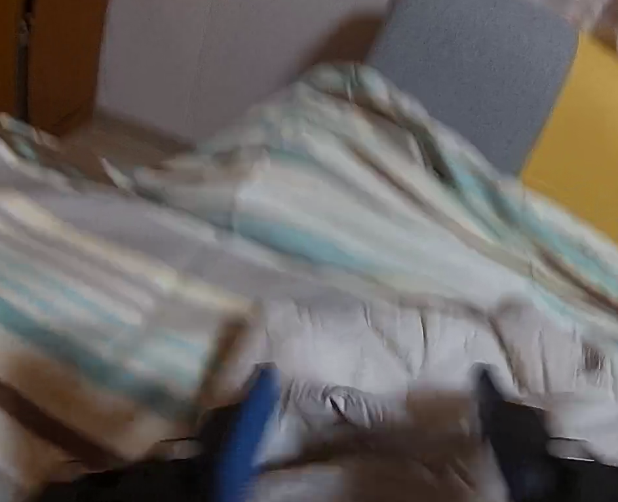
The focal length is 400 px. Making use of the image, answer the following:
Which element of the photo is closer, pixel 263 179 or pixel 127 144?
pixel 263 179

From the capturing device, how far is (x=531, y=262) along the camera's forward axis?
62.3 cm

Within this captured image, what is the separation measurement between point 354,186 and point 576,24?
77.3cm

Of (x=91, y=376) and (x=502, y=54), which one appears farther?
(x=502, y=54)

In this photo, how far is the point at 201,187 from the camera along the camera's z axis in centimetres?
42.5

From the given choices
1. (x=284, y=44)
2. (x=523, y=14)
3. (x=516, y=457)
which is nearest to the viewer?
(x=516, y=457)

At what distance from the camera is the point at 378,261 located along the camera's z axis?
15.50 inches

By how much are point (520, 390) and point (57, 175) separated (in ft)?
1.47

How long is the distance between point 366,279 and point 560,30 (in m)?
0.72

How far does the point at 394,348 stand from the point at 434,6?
27.27 inches

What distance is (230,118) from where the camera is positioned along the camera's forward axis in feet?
4.07

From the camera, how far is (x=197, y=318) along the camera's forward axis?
269 millimetres

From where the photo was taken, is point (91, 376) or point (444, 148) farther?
point (444, 148)

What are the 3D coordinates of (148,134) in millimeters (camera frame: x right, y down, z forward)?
(-602, -427, 1369)

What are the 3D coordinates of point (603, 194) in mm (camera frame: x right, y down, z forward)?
(635, -134, 708)

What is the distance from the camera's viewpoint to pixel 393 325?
0.27 m

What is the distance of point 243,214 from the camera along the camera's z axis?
0.39 meters

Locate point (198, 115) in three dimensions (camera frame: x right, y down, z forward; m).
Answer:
(-0.380, -0.451, 1.273)

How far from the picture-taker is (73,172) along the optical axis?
0.34m

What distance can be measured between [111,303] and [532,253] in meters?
0.68

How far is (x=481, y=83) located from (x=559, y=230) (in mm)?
336

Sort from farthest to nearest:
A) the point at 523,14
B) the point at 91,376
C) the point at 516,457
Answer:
the point at 523,14, the point at 91,376, the point at 516,457

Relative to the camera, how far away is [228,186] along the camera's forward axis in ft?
1.39
